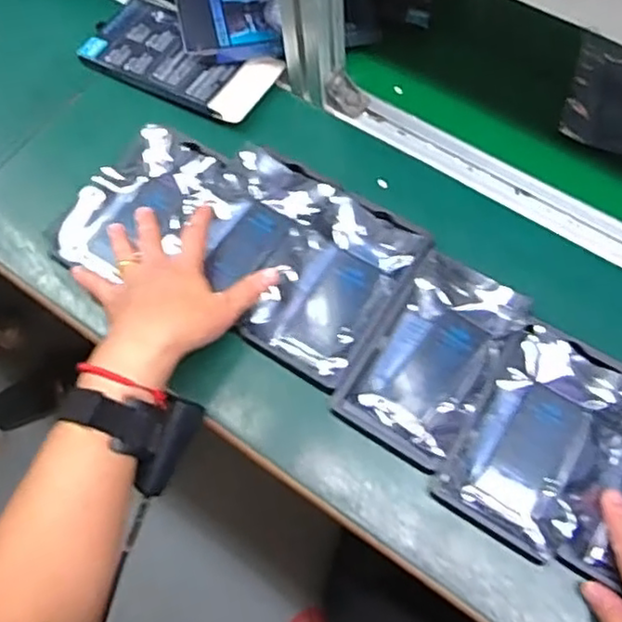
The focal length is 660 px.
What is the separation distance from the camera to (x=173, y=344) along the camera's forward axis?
1.528 ft

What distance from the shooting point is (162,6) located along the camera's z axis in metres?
0.676

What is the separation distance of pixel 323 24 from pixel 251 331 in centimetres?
26.7

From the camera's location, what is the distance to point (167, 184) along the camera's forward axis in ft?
1.971

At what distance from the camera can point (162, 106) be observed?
0.621 metres

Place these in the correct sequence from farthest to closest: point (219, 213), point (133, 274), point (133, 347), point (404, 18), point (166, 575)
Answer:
point (166, 575), point (404, 18), point (219, 213), point (133, 274), point (133, 347)

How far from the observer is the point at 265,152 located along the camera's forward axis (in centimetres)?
60.1

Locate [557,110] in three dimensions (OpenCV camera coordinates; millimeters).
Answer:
(235, -192, 610)

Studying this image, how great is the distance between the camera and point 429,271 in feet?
1.791

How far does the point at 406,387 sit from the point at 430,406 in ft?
0.077

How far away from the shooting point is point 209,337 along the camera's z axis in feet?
1.617

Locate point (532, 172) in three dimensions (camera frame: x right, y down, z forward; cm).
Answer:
(20.6, -13.0, 60.3)

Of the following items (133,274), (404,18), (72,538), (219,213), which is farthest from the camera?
(404,18)

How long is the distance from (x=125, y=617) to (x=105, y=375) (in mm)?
904

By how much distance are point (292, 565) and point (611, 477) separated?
0.703 m

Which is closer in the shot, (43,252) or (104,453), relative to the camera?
(104,453)

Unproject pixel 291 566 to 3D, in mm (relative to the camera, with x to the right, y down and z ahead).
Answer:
(-30, 395, 1078)

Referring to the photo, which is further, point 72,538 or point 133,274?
point 133,274

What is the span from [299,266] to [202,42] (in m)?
0.237

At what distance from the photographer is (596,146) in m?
0.593

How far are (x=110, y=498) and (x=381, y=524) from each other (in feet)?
1.955

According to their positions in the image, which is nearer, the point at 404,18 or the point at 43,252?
the point at 43,252

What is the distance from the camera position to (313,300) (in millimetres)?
554
